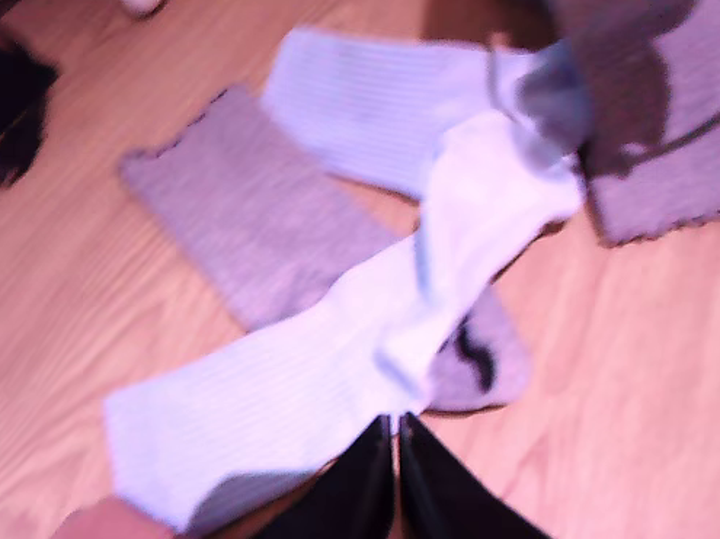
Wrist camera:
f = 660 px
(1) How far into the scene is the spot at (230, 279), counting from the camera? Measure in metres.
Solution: 0.308
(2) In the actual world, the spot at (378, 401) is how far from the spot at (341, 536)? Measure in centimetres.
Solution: 16.7
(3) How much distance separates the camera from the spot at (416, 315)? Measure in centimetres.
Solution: 25.6
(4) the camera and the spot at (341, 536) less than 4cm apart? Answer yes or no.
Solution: No.
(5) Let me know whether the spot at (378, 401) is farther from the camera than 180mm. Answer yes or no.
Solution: Yes.
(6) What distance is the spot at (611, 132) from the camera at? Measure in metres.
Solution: 0.305
